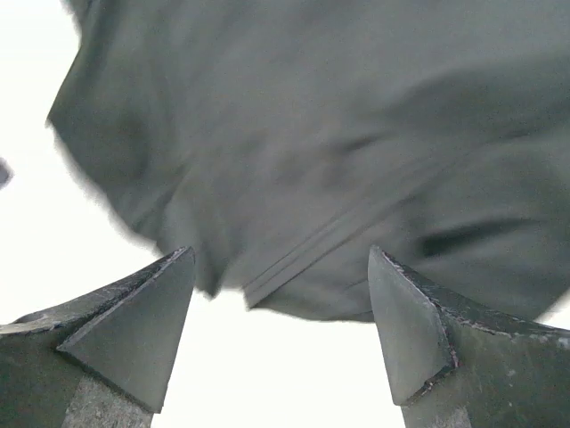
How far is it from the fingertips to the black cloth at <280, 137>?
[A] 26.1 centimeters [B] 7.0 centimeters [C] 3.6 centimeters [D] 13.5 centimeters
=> D
